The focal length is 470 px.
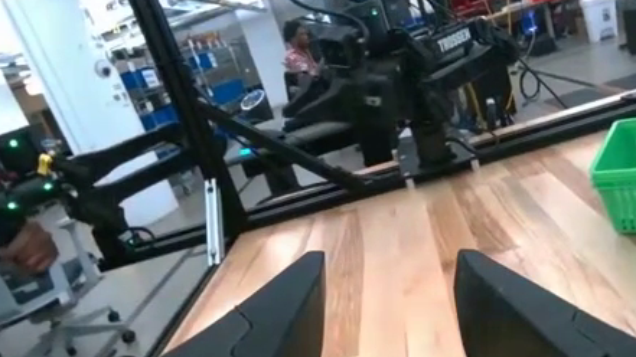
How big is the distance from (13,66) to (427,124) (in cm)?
415.6

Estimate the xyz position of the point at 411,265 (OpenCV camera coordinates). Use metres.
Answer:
(0.104, 0.097, 0.512)

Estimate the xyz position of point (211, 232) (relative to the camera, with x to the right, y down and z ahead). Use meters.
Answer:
(-0.168, 0.086, 0.749)

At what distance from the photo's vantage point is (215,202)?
78.3cm

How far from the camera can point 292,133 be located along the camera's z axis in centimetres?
135.4

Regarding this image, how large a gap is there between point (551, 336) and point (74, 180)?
0.794m

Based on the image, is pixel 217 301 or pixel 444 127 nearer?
pixel 217 301

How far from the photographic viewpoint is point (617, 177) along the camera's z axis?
40.3cm

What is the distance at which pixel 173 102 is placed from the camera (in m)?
0.784

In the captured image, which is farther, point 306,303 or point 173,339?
point 173,339

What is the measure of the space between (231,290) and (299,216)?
0.769ft

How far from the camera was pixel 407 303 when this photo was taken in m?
0.448

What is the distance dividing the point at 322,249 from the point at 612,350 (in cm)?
58.9

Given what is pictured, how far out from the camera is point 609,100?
782mm

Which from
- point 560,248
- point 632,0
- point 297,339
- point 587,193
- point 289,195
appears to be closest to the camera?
point 297,339

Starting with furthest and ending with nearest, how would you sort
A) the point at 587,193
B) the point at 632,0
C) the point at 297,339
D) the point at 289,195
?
the point at 632,0
the point at 289,195
the point at 587,193
the point at 297,339

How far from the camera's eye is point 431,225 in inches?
23.28

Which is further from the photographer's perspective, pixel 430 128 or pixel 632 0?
pixel 632 0

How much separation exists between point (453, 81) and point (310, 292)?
2.169 ft

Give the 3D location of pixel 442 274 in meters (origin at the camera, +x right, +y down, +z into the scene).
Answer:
(0.128, 0.099, 0.475)

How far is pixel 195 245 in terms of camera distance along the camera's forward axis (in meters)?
0.833

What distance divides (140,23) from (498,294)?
30.85 inches

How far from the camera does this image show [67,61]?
3.372 metres
